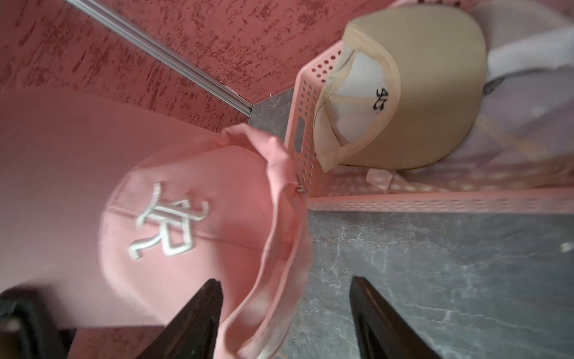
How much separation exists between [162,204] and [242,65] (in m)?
0.553

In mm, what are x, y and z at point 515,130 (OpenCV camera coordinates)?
(222, -40, 192)

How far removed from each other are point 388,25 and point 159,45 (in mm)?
629

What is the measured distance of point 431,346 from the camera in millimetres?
202

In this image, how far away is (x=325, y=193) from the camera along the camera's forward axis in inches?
14.02

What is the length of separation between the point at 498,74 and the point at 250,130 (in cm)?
25.7

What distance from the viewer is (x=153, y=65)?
602mm

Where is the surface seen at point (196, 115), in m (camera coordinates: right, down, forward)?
(-0.294, -0.192, 0.684)

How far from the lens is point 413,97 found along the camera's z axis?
24.7cm

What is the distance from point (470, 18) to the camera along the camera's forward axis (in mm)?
192

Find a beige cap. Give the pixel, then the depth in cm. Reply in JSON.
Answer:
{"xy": [435, 93], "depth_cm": 23.2}

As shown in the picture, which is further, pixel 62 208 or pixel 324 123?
pixel 324 123

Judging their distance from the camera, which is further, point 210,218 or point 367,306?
point 210,218

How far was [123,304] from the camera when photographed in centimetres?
13.4

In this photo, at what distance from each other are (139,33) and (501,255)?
0.833 metres

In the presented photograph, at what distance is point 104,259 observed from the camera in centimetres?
12.6

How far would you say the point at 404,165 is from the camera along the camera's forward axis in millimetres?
242

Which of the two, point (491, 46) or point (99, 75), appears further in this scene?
point (99, 75)

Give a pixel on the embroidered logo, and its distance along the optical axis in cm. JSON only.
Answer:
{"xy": [170, 223], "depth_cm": 12.9}
